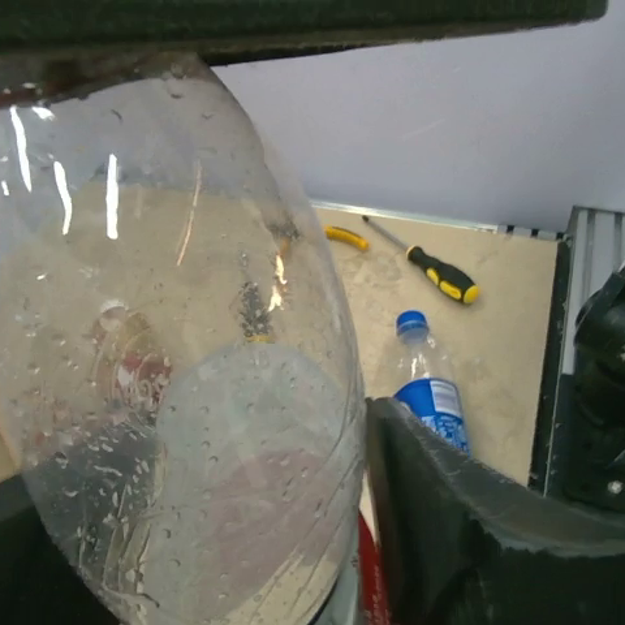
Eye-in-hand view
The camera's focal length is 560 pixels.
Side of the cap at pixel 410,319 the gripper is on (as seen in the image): left
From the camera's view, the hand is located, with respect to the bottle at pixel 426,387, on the left.
